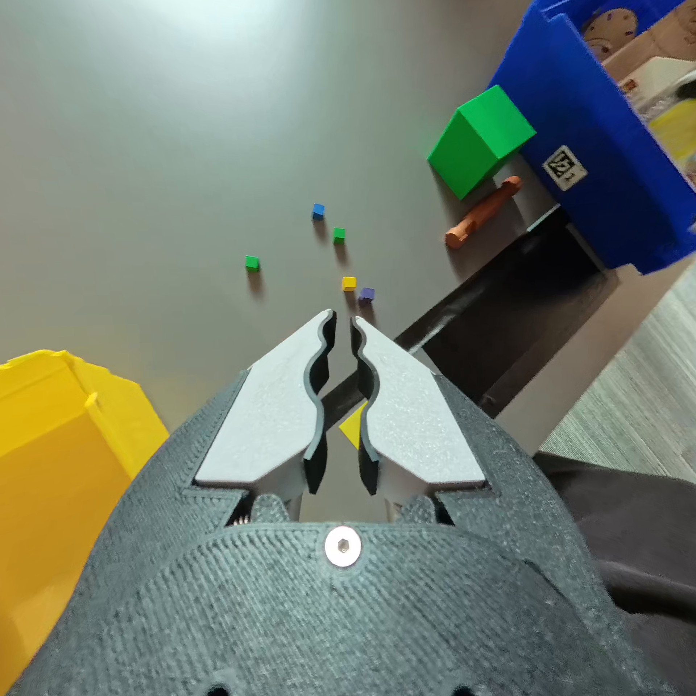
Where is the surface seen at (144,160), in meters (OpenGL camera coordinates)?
(-0.179, 0.165, -0.257)

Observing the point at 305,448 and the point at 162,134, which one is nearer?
the point at 305,448

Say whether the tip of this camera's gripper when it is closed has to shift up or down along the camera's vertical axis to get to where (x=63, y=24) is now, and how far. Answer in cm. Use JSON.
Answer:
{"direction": "up", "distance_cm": 27.3}

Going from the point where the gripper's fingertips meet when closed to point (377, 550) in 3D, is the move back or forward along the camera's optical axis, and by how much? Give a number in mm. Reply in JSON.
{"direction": "back", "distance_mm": 103}

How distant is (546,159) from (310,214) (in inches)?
11.41

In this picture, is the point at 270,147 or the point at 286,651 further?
the point at 270,147

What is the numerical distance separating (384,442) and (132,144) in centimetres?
33.6

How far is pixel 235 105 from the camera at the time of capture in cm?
28.5

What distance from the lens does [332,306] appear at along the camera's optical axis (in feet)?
0.901

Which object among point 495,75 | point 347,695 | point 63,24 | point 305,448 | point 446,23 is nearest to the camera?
point 347,695

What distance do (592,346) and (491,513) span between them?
1.237 feet

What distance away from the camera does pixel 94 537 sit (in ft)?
0.668

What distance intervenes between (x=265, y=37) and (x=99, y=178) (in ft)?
0.748

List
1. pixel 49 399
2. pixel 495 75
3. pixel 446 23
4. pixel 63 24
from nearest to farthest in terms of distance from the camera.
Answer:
pixel 49 399, pixel 63 24, pixel 495 75, pixel 446 23

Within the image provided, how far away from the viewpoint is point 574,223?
36.2 centimetres

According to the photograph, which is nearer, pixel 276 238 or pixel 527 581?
pixel 527 581

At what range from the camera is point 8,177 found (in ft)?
0.753

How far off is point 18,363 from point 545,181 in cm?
49.8

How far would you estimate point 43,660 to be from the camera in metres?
0.042

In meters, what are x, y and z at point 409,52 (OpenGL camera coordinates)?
(0.073, 0.352, -0.348)

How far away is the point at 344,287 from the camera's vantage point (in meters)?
0.271

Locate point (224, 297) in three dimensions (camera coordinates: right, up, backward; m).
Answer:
(-0.107, 0.044, -0.253)

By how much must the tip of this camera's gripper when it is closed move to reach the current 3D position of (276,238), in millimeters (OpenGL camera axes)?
(-67, 88, -120)

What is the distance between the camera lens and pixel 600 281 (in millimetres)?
356

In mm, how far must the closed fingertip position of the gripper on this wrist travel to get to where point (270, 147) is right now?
239

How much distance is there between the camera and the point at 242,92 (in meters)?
0.289

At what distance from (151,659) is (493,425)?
0.259ft
